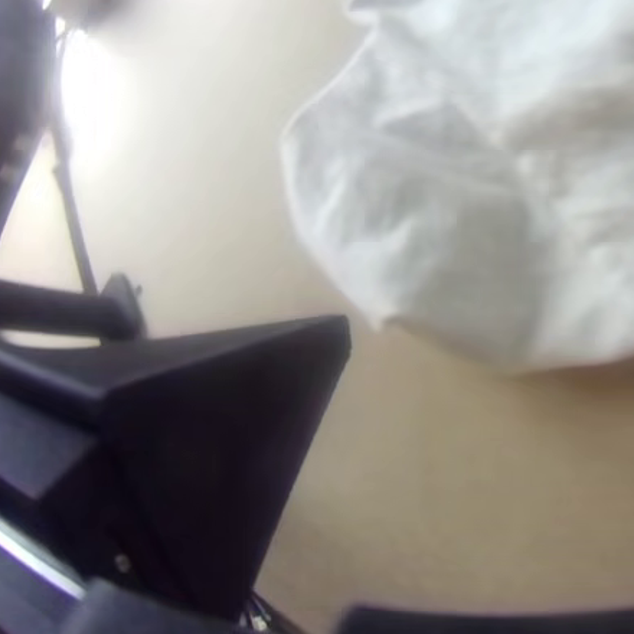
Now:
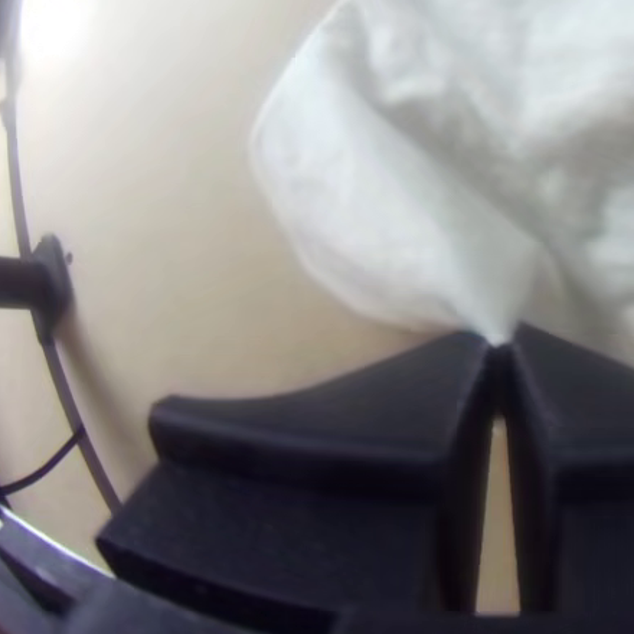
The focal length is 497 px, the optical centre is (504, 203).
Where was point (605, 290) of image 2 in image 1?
[574, 236]
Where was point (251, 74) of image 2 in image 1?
[291, 116]
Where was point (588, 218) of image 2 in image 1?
[554, 183]
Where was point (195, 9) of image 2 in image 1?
[234, 71]
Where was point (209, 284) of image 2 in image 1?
[271, 284]
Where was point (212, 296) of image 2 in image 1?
[274, 293]
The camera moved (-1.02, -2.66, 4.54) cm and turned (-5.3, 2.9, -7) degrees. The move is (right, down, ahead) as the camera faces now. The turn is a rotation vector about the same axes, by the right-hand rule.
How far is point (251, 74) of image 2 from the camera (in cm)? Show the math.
Same point in image 1: (291, 116)
Lens distortion: too large to triangulate
Estimated depth ~ 17.5 cm
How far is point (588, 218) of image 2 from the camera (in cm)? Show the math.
Same point in image 1: (554, 183)
Lens distortion: small
Corrected for the turn = (554, 183) rotated by (5.3, -2.9, 7) degrees = (534, 142)
Shift in y = 142 - 218 = -76 px
Pixels from centre = 142 - 203 = -61 px
Depth = (focal length * move down - pixels from centre * move ahead) / shift = (497 * (-2.66) - (-61) * 4.54) / (-76) = (-1322.02 - (-276.94)) / (-76) = -1045.08 / (-76) = 13.8 cm
